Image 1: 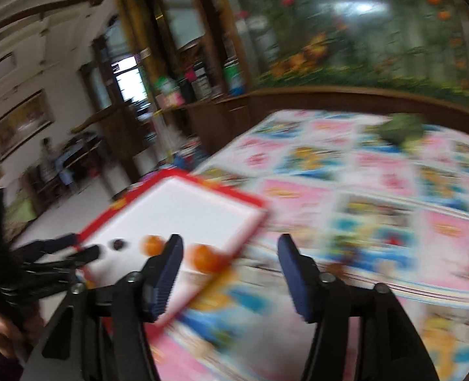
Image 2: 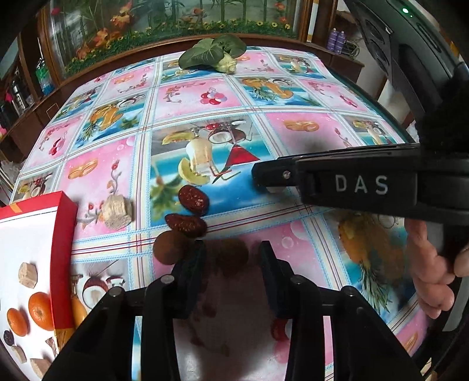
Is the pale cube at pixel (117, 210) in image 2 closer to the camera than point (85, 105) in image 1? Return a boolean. true
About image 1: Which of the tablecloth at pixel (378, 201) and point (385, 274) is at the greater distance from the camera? the tablecloth at pixel (378, 201)
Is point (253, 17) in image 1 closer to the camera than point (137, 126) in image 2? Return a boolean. false
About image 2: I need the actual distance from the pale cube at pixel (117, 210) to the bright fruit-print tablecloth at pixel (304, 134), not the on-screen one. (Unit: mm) 216 millimetres
